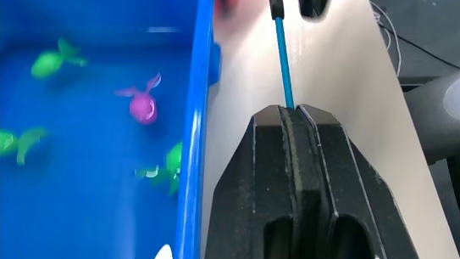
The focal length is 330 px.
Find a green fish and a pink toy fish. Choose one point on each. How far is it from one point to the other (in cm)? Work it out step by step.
Green fish: pixel (49, 62), depth ≈ 24.2 cm
Pink toy fish: pixel (144, 111), depth ≈ 22.6 cm
Offset in the image plane ≈ 8.5 cm
Depth offset = 24.2 - 22.6 = 1.6 cm
Straight-line distance = sqrt(offset in the image plane^2 + depth offset^2) = sqrt(8.5^2 + 1.6^2) = 8.6 cm
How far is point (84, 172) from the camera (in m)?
0.221
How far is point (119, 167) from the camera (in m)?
0.223
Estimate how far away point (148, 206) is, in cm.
21.2
